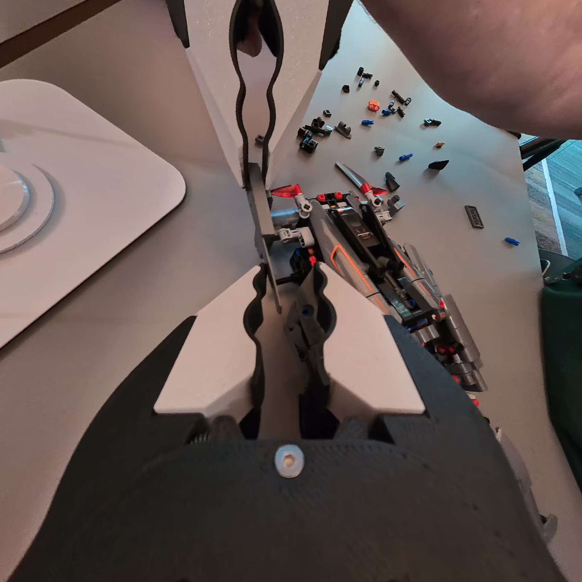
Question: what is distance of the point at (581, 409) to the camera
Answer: Roughly 8.1 inches

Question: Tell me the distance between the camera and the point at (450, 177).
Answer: Roughly 12.8 inches

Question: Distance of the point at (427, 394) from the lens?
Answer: Roughly 2.6 inches

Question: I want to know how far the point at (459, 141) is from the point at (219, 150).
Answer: Roughly 14.1 inches

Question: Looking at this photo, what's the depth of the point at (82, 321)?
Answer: Roughly 6.0 inches

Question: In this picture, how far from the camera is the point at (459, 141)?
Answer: Roughly 14.4 inches

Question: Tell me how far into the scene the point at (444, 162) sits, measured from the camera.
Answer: Roughly 12.2 inches

